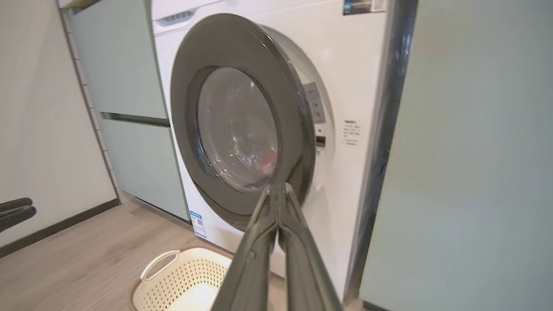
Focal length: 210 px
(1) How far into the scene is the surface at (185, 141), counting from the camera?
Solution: About 62.8 cm
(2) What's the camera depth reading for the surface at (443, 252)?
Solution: About 39.5 cm
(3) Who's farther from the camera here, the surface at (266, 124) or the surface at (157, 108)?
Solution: The surface at (157, 108)
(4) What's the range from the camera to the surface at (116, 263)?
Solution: About 75.7 cm
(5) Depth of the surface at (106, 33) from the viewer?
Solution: About 71.1 cm
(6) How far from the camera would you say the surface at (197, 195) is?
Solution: About 74.1 cm
